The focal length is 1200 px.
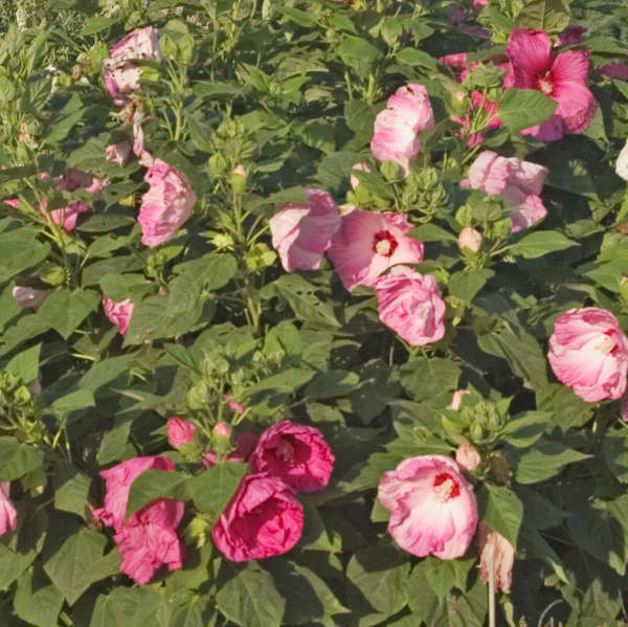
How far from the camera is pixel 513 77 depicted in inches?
136

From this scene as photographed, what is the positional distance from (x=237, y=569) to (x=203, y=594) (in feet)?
0.28

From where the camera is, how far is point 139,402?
8.18 feet

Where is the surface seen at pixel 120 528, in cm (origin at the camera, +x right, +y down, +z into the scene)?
(-38, 42, 236)

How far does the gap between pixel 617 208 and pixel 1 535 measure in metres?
2.10

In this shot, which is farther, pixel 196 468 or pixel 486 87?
pixel 486 87

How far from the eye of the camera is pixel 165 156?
2.75 meters

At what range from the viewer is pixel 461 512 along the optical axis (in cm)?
238

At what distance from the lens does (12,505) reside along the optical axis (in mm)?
2406

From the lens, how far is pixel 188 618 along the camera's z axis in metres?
2.37

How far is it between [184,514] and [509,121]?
1421mm

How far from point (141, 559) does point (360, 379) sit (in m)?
0.79

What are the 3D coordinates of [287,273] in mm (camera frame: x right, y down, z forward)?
(-69, -102, 3080)

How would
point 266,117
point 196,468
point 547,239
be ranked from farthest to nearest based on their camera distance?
point 266,117 → point 547,239 → point 196,468

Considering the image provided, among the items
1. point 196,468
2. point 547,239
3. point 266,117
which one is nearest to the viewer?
point 196,468

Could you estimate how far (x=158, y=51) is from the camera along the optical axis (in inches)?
136

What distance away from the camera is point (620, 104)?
154 inches

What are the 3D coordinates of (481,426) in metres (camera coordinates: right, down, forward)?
(0.33, 0.22, 2.38)

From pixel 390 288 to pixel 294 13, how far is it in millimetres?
1308

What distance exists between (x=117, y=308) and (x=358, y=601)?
37.2 inches

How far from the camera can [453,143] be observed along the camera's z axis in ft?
10.8

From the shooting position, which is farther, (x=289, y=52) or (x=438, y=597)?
(x=289, y=52)

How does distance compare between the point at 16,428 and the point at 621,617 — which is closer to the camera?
the point at 16,428
